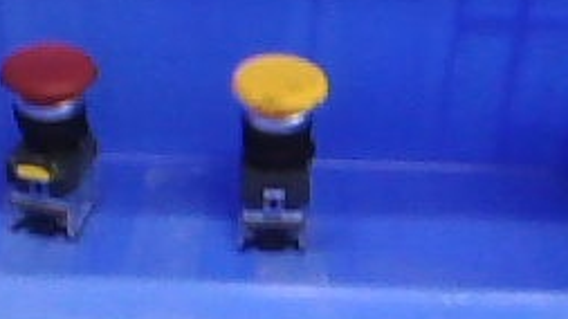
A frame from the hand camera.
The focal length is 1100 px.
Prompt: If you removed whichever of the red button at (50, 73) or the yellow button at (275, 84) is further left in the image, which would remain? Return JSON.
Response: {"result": "the yellow button"}

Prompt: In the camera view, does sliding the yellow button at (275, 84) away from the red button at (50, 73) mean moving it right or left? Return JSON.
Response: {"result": "right"}

